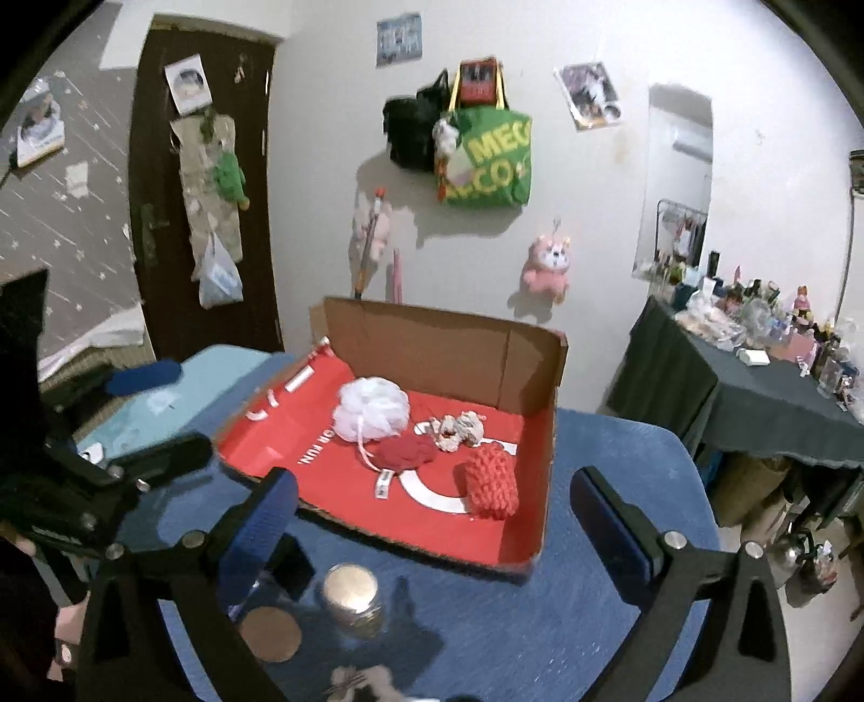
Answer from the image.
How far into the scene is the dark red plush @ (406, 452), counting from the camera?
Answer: 0.362 m
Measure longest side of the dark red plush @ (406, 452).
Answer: 0.075 m
